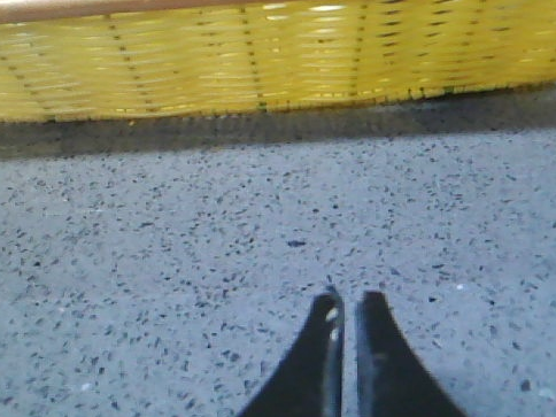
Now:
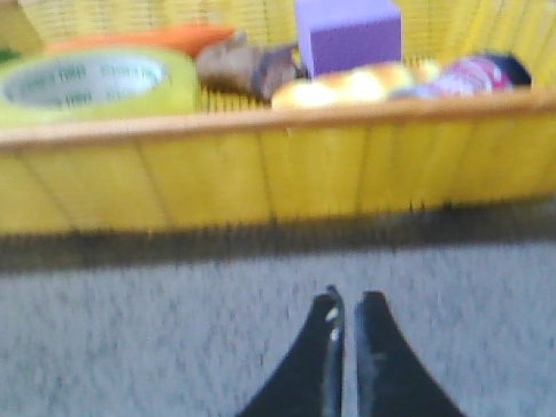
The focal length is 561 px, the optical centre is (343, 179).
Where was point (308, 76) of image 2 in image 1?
out of view
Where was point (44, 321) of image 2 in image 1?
[20, 206]
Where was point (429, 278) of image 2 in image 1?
[427, 165]
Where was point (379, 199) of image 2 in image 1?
[376, 83]
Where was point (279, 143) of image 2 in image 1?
[266, 12]
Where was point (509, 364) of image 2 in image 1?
[510, 245]
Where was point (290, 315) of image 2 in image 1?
[281, 201]
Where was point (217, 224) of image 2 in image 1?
[202, 112]
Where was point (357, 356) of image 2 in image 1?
on the gripper
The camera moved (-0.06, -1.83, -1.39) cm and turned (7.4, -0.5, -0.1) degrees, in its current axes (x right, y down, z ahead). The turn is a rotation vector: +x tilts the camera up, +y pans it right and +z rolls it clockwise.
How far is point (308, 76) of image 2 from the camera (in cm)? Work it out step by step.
In image 1: out of view, so can't triangulate
Depth by eye ≈ 37.0 cm
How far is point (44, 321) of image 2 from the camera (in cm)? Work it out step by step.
In image 1: (20, 206)
Lens distortion: small
Without the rotation = (20, 206) rotated by (-7.4, 0.5, 0.1) degrees = (22, 279)
Shift in y = 279 − 321 = -42 px
Pixels from centre = 279 − 179 = 100 px
Depth = (focal length × move down − pixels from centre × move ahead) / shift = (561 × (-1.83) − 100 × (-1.39)) / (-42) = (-1026.63 − (-139)) / (-42) = -887.63 / (-42) = 21.1 cm
